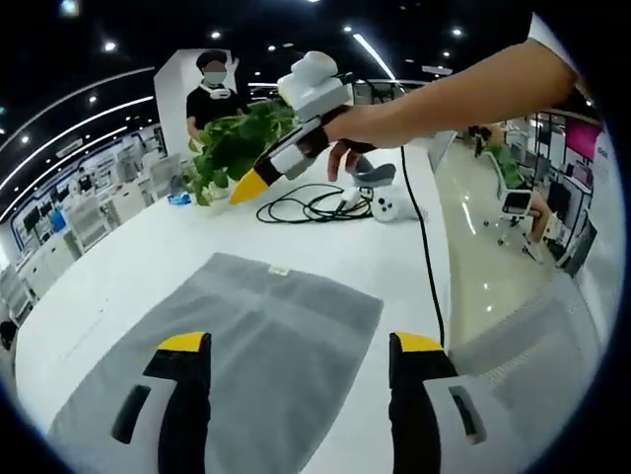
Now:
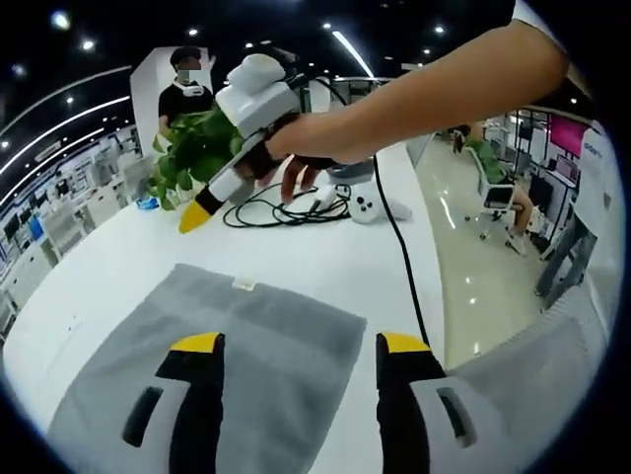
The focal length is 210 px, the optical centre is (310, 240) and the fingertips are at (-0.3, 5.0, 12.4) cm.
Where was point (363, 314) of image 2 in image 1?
[380, 297]
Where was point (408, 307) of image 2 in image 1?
[426, 297]
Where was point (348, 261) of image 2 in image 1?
[370, 254]
